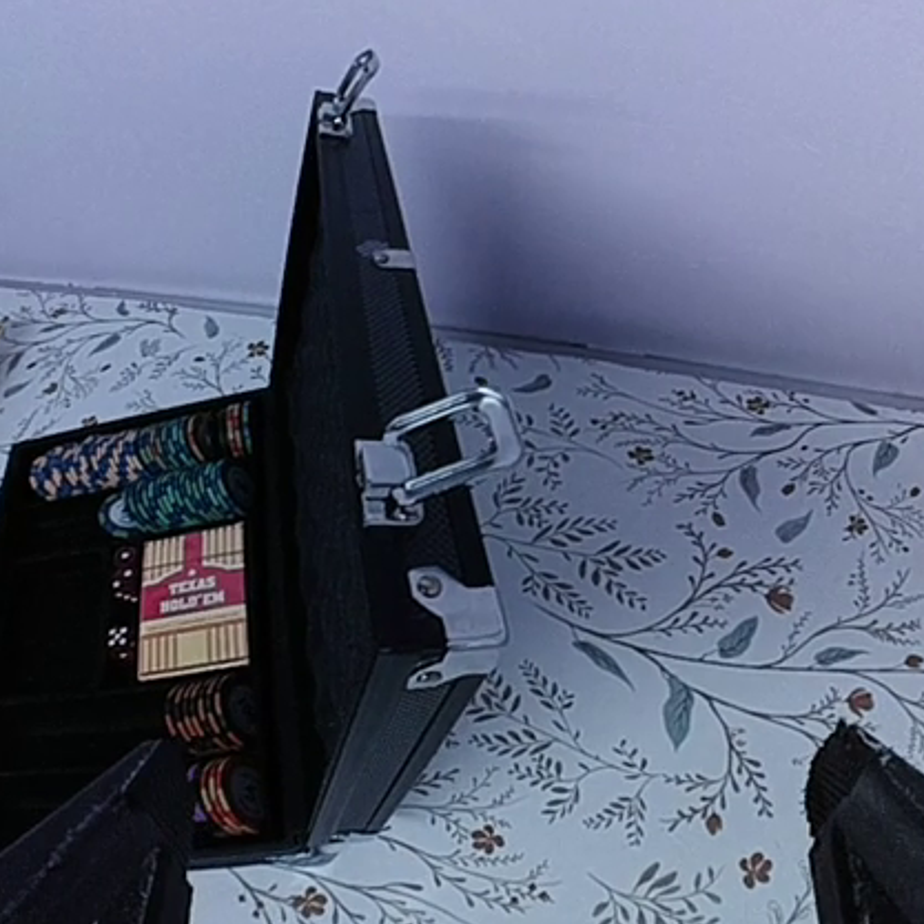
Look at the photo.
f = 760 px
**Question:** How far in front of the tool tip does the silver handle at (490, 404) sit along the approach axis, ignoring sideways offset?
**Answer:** 98 mm

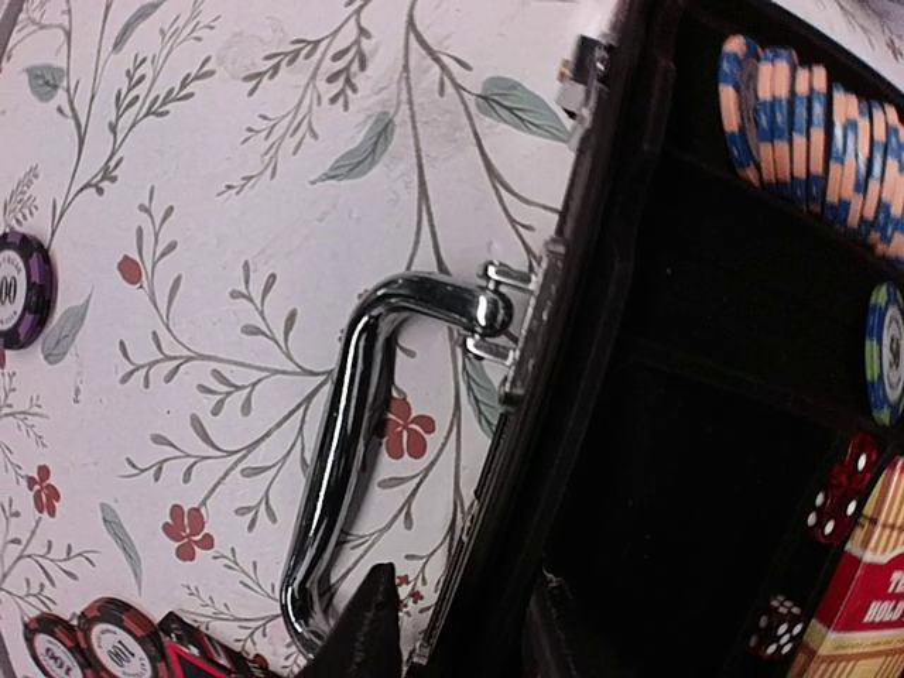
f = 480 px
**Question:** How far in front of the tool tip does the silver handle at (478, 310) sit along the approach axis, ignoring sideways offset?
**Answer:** 26 mm

